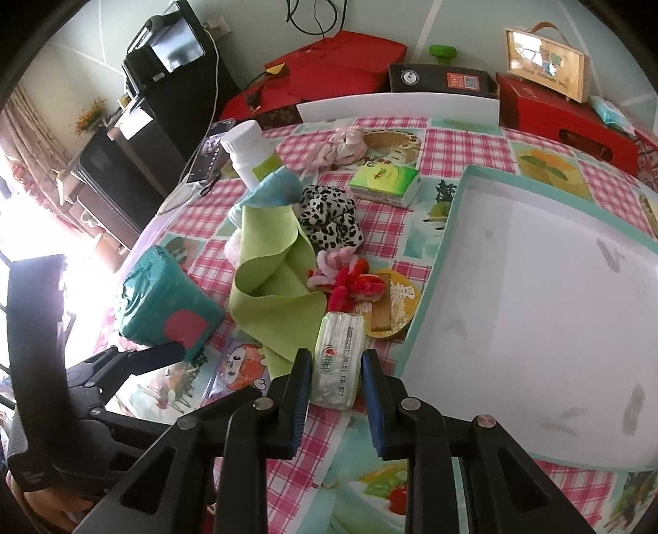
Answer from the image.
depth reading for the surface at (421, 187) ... 24.5 centimeters
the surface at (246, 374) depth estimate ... 17.4 centimeters
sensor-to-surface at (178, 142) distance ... 53.9 centimeters
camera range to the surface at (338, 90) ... 38.1 centimeters
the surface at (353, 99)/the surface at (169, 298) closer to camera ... the surface at (169, 298)
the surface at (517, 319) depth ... 14.8 centimeters
